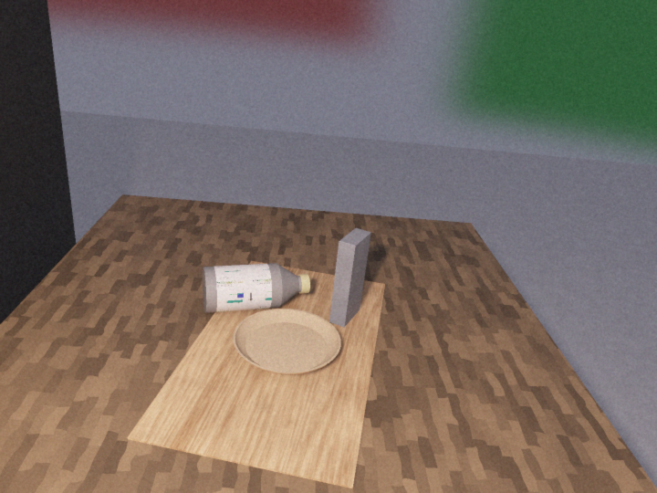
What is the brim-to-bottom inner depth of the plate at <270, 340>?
about 0.013 meters
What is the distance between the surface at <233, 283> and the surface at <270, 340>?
about 0.099 meters
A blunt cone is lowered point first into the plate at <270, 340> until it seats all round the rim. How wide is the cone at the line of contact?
about 0.142 meters
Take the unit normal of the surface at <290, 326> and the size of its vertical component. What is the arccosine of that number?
about 2 degrees
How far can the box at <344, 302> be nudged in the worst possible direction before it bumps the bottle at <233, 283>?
about 0.047 meters
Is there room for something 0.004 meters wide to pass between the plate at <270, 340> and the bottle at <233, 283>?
yes
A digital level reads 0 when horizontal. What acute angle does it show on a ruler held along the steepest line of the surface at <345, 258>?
about 90 degrees
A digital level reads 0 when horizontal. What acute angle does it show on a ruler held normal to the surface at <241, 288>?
about 30 degrees
